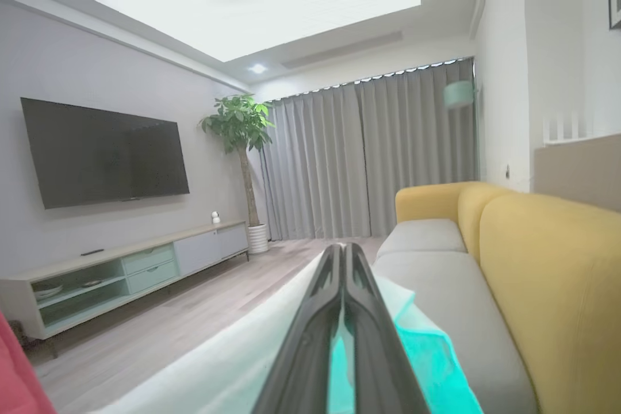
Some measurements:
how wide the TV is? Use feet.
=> 2.4 feet.
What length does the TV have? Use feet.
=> 4.0 feet.
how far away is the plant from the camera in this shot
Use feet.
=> 11.2 feet.
